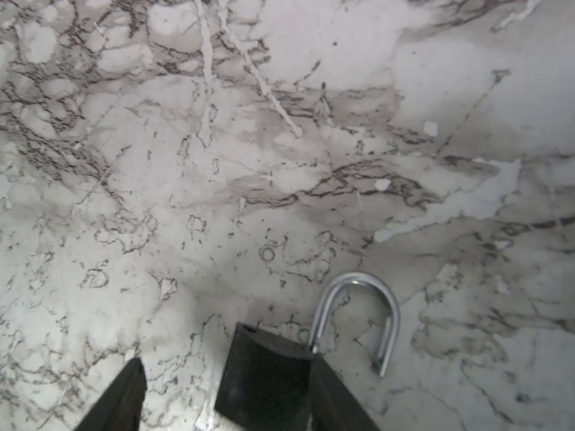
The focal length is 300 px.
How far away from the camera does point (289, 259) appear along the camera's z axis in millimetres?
116

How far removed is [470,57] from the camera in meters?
0.11

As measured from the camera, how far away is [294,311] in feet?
0.37

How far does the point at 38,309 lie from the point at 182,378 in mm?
84

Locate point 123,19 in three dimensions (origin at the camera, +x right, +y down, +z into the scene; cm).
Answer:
(-8.4, -9.5, 13.6)

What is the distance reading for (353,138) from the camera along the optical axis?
0.383 ft

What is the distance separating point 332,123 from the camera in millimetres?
118

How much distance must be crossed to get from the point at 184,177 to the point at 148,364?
78 mm

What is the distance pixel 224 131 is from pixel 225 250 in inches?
1.88

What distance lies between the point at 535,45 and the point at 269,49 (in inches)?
3.47

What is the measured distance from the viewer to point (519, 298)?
0.11 meters

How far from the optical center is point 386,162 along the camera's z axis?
0.376ft

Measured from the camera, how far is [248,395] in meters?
0.10

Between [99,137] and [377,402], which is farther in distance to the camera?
[99,137]

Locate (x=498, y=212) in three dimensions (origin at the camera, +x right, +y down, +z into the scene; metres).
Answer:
(0.065, -0.001, 0.109)

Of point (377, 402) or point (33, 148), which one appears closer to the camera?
point (377, 402)
